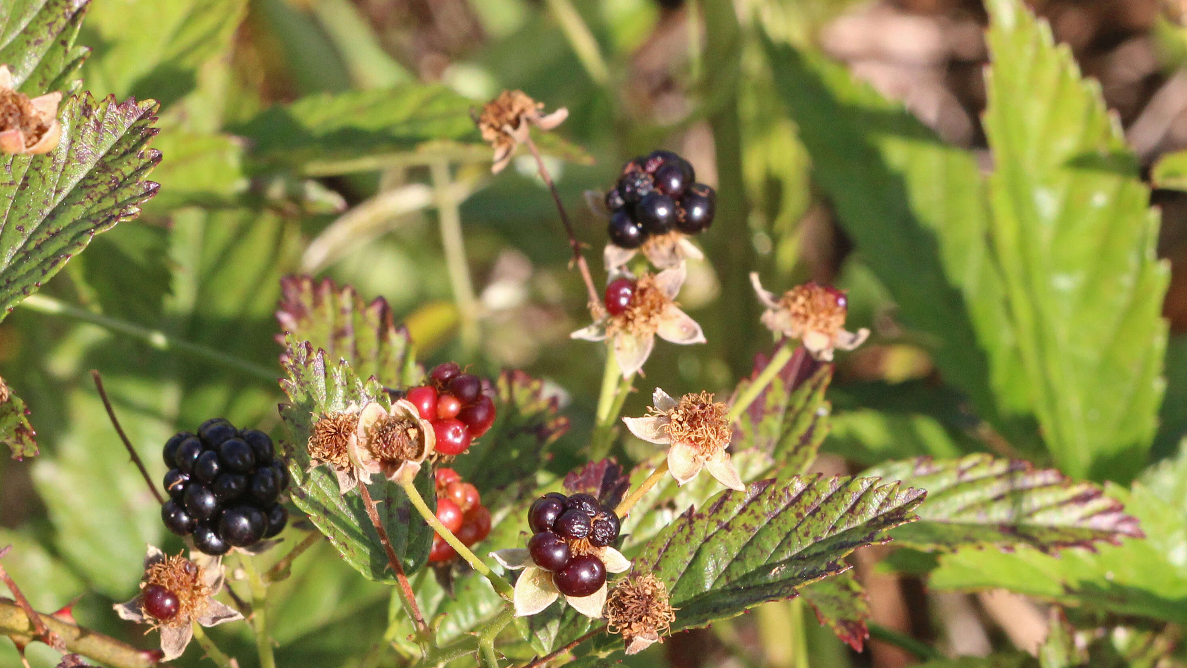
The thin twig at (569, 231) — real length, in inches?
Around 0.9 inches, longest side.
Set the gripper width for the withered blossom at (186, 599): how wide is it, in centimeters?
Around 1.1 centimeters, I'd say.
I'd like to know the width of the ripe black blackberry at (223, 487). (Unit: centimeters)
It measures about 1.4 centimeters.
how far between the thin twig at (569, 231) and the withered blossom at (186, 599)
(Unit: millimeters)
My estimate is 63 millimeters.
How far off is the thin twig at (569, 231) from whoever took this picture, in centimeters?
22.5 centimeters, roughly.
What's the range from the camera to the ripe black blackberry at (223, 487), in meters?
0.206 meters.
